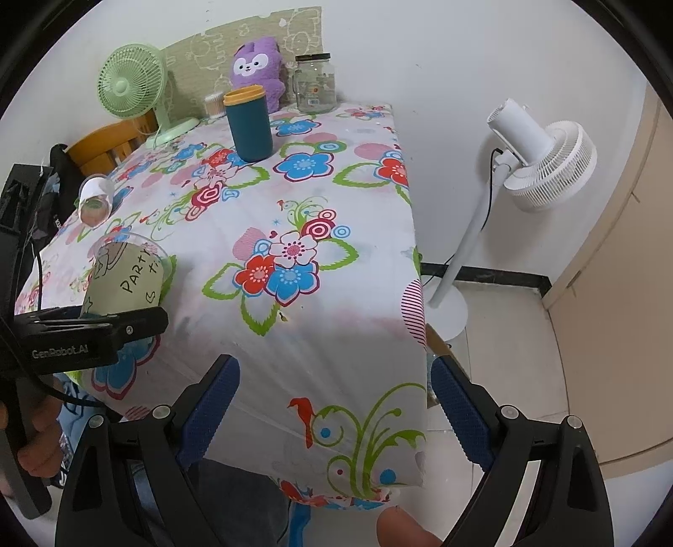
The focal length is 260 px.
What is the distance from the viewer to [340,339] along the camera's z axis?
0.166 metres

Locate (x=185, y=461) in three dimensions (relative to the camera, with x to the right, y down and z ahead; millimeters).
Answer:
(-46, 53, 56)

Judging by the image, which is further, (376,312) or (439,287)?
(439,287)

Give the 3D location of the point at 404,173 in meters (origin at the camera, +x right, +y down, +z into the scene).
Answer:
(0.087, -0.142, 0.293)

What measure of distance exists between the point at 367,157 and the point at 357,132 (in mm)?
106

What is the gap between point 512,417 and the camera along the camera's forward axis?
61 millimetres

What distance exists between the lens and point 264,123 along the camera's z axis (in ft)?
0.967

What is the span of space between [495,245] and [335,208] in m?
0.909

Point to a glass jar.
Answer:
(316, 82)

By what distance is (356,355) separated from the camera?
15.9 centimetres

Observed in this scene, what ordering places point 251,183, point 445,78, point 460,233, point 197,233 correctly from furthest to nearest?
point 460,233, point 445,78, point 251,183, point 197,233

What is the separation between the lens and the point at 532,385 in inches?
30.29

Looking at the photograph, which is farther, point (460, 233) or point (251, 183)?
point (460, 233)

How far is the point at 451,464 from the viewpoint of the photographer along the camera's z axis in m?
0.658

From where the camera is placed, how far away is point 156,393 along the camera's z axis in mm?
142

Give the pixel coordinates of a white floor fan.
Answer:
[542, 160]

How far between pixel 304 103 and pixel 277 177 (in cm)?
29.9

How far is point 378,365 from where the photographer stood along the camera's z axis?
0.154 metres

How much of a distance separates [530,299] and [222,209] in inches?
52.00
